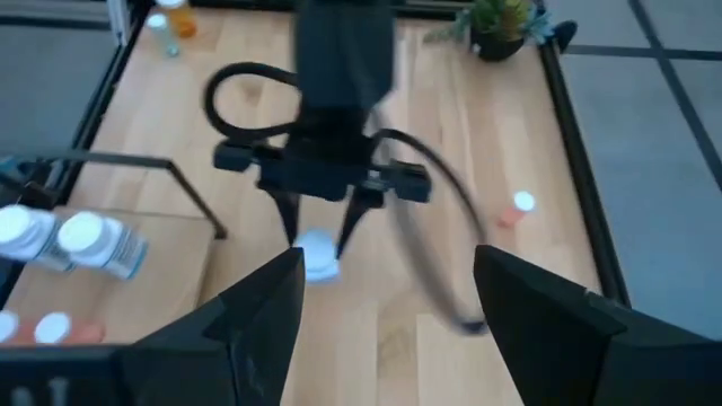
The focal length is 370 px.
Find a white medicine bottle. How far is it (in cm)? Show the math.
Position in the image: (106, 247)
Endpoints: (60, 230), (143, 257)
Span in the image = √((143 − 60)² + (257 − 230)²) = 87 px
True span ≈ 8.6 cm
Depth = focal length × true span / span in the image = 370 × 8.6 / 87 = 36.6 cm
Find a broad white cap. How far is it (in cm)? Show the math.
Position in the image: (317, 243)
Endpoints: (309, 230), (327, 280)
Span in the image = √((327 − 309)² + (280 − 230)²) = 53 px
True span ≈ 5.2 cm
Depth = focal length × true span / span in the image = 370 × 5.2 / 53 = 36.3 cm
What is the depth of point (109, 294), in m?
0.40
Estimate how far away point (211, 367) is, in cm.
5.2
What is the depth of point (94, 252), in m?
0.35
